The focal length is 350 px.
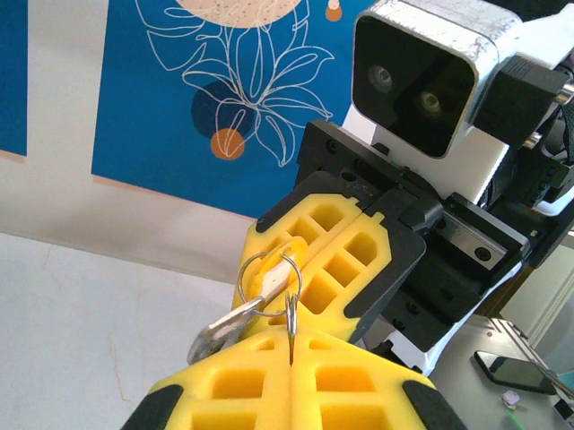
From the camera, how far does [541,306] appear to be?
5.618 ft

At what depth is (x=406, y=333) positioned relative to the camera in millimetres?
166

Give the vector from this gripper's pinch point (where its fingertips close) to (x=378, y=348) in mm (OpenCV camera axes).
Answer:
(123, 150, 390)

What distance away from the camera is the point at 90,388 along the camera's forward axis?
1.478 ft

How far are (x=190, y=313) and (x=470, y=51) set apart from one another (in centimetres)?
60.7

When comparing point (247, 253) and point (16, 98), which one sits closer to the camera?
point (247, 253)

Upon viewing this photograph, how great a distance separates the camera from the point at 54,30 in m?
0.544

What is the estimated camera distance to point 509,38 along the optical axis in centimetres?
9.1

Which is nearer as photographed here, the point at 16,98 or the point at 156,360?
the point at 156,360

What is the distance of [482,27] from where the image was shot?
9.1 cm

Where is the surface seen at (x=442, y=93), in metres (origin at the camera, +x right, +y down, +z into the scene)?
(0.044, -0.034, 0.100)

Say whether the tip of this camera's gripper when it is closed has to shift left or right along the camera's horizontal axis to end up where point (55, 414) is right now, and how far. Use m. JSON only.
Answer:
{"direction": "left", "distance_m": 0.276}

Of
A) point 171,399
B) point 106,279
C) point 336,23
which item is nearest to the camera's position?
point 171,399

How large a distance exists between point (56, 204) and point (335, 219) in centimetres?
72.0

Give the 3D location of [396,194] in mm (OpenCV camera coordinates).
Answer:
(41, -7, 133)

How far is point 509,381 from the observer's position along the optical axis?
72.5 centimetres

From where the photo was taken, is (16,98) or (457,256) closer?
(457,256)

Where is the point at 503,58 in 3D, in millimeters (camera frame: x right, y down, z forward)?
(57, -41, 92)

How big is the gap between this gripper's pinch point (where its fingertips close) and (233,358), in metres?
0.024

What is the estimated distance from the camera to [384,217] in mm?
128

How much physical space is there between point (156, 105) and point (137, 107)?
0.108 feet

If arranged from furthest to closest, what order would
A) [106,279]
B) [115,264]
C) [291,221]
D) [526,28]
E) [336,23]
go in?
[115,264] > [106,279] > [336,23] > [291,221] > [526,28]

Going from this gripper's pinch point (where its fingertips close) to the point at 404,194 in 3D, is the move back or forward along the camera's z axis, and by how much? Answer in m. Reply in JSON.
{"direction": "forward", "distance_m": 0.040}

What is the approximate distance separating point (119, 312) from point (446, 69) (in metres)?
0.600

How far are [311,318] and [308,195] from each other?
0.047 m

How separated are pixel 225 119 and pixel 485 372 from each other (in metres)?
0.733

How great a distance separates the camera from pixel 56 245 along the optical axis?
0.646m
